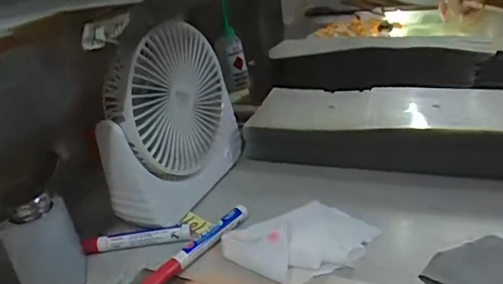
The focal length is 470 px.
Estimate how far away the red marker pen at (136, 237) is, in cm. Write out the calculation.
Edge pixels: (82, 247), (190, 231)
Actual size across the line of sight ≈ 11.4 cm
Apparent size = √((190 − 82)² + (247 − 231)²) = 109 px
Distance = focal length × actual size ÷ apparent size = 470 × 11.4 ÷ 109 = 49.2 cm
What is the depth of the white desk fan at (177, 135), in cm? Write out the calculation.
Edge pixels: (168, 20), (168, 225)
Actual size across the line of sight ≈ 23.2 cm
Apparent size = 225 − 20 = 205 px
Distance = focal length × actual size ÷ apparent size = 470 × 23.2 ÷ 205 = 53.2 cm
